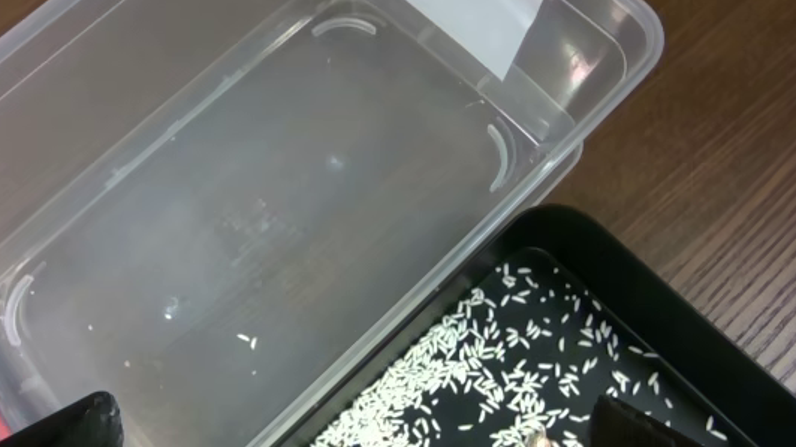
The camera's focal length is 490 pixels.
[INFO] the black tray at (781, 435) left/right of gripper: Right.
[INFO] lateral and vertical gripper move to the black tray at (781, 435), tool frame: 18 cm to the right, then 9 cm down.
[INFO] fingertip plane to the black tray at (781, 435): 8 cm.
